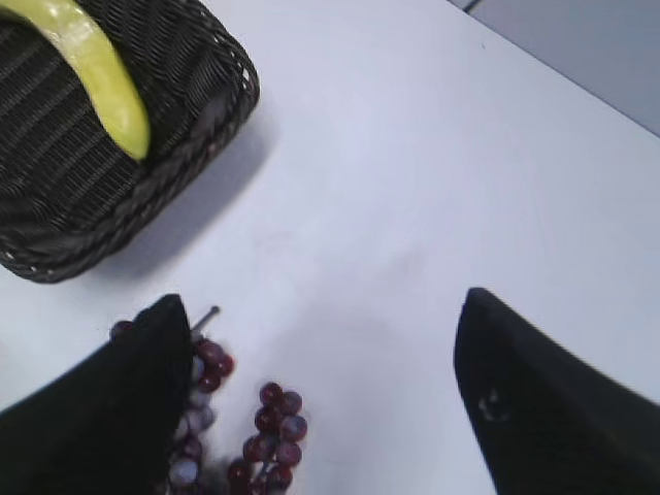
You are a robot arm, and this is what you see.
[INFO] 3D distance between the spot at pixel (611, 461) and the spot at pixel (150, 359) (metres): 0.075
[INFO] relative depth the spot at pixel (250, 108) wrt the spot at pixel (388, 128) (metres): -0.107
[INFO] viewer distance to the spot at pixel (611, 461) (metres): 0.062
